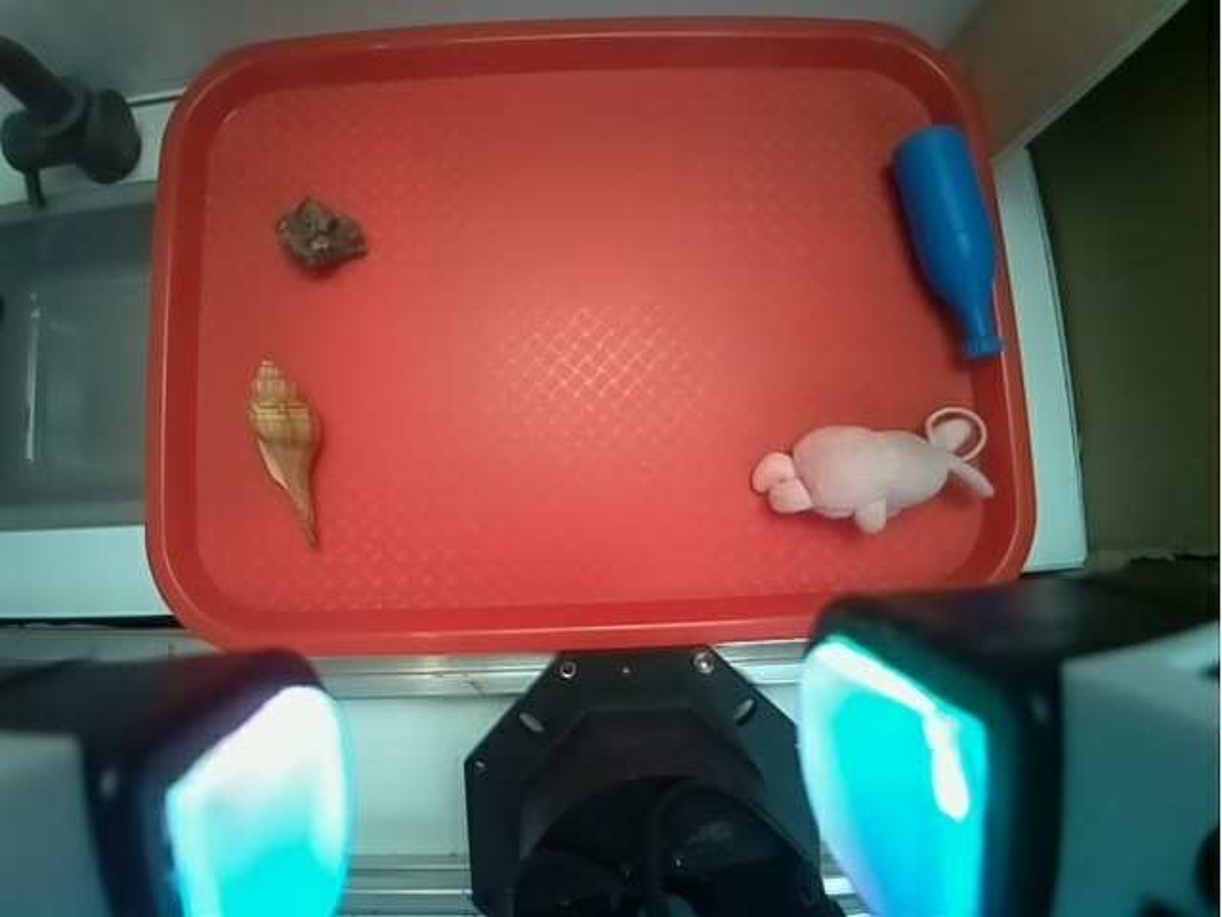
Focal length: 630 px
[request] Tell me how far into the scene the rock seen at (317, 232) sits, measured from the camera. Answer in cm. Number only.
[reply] 27.3
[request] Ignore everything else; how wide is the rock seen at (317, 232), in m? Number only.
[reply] 0.038
